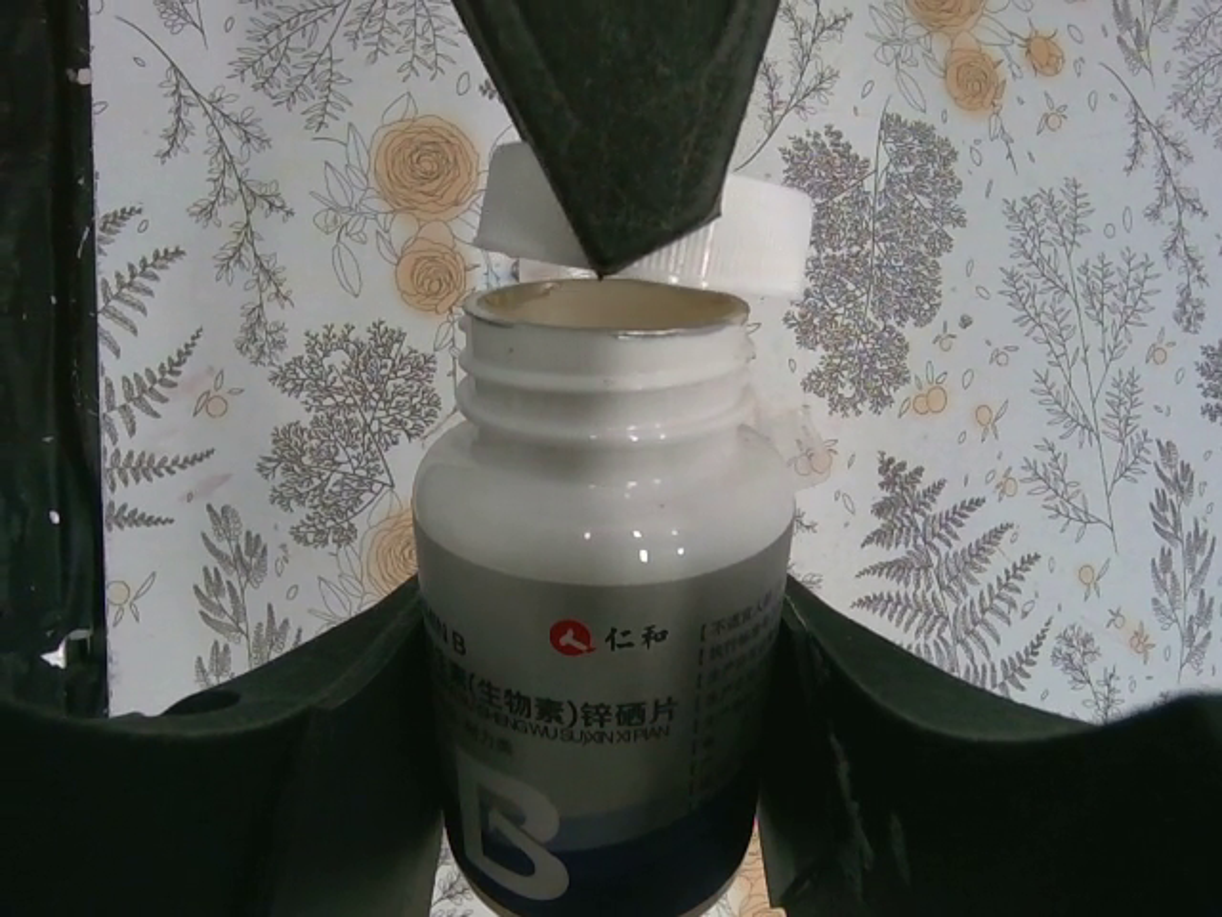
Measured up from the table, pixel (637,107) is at 22.5 centimetres.
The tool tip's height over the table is 14.1 centimetres.
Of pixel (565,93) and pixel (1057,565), pixel (565,93) is higher.
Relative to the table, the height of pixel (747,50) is 22.7 centimetres.
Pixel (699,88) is 22.6 centimetres above the table.
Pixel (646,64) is 22.7 centimetres above the table.
